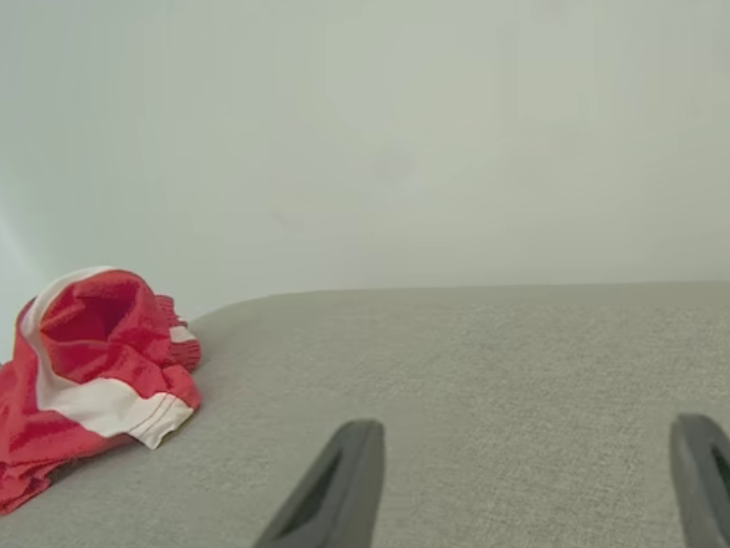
In this picture, how far from the camera is the garment located at <72, 387>?
[a] 48.8 cm
[b] 23.2 cm
[c] 11.0 cm
Answer: a
What's the depth to the point at <572, 422>?
[a] 53.5 cm
[b] 28.7 cm
Answer: b
What is the Euclidean distance between the point at <688, 351> and the garment located at <72, 387>?
[a] 75.9 cm
[b] 18.1 cm
[c] 37.1 cm
[d] 8.8 cm
Answer: c
camera to the point at <18, 9> distance pls
[a] 149.0 cm
[b] 94.0 cm
Answer: b
Camera-to-point at <688, 351> range?
[a] 60.7 cm
[b] 121.7 cm
[c] 30.3 cm
[d] 244.0 cm
Answer: c
How much more distant than the point at <633, 206> is the point at <410, 181>?
[a] 13.4 cm
[b] 28.2 cm
Answer: a
Estimate the camera's range to the point at <567, 322>.
[a] 37.8 cm
[b] 19.1 cm
Answer: a
How far is the point at <293, 344> from where the picture was taken?
[a] 103.0 cm
[b] 50.3 cm
Answer: b
